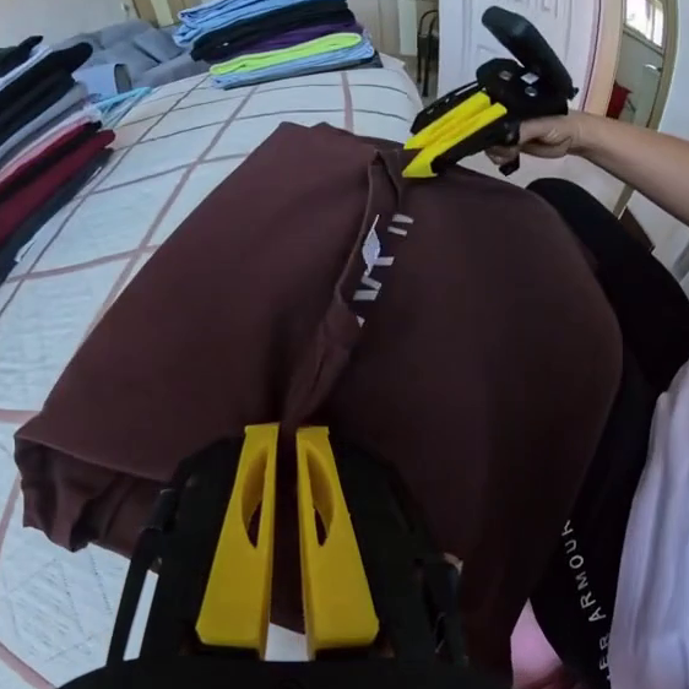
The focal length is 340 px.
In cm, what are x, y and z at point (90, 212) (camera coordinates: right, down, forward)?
(-37.1, -23.1, 42.8)

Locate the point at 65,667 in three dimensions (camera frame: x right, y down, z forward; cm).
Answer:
(-17.5, 20.1, 10.1)

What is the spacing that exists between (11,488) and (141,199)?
1.330 feet

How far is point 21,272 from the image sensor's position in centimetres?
36.3

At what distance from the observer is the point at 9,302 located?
1.069ft

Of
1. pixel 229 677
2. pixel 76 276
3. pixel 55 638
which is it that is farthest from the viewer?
pixel 76 276

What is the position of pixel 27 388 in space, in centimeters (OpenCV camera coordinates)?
(-30.2, 2.3, 23.8)

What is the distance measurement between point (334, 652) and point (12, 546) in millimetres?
289

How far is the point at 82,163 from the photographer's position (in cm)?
47.7

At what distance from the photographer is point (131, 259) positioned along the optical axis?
33.0cm

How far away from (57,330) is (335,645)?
0.383m

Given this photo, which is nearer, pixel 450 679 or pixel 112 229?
pixel 450 679

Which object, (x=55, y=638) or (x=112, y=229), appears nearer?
(x=55, y=638)

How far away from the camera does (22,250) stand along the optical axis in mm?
392

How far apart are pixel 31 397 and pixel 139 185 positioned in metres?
0.369

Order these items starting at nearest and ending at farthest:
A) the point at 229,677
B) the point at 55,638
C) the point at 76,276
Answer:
the point at 229,677 → the point at 55,638 → the point at 76,276

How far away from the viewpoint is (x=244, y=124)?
0.553 m

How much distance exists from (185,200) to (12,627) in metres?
0.483

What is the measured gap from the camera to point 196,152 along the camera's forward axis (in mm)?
493

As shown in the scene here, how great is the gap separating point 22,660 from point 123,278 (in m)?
0.365

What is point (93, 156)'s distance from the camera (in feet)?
1.638

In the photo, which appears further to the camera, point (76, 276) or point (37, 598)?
point (76, 276)

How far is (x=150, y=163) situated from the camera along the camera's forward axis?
50.1 centimetres
